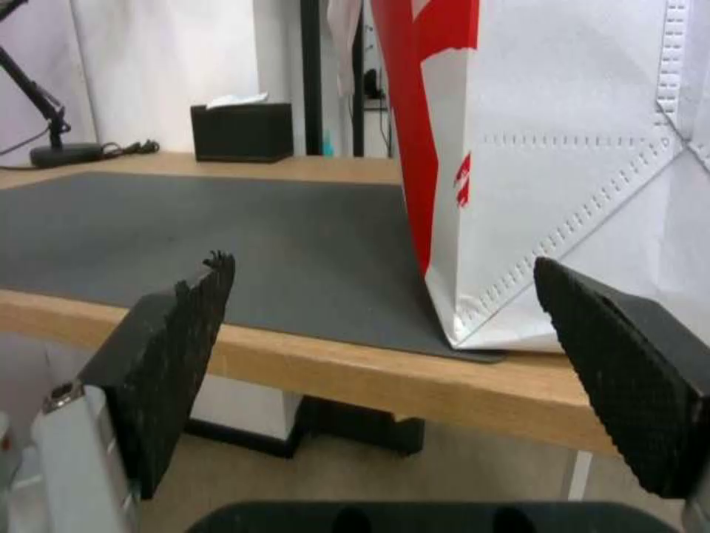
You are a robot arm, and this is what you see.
How far from the camera would you say the surface at 306,416 is in inches? Return JSON.
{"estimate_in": 50.6}

Compute the depth of the surface at 652,312 in camera coordinates. (Unit: inches) Return JSON.
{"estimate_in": 3.5}

Judging by depth only, is the surface at 224,366 nearer to the viewer than the surface at 643,149? Return JSON.
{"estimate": false}

How far back from the lens is the surface at 353,462 in inches? Return JSON.
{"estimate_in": 46.6}

Give me the range from the camera to the surface at 61,245. (Unit: inches) Return JSON.
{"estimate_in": 16.9}

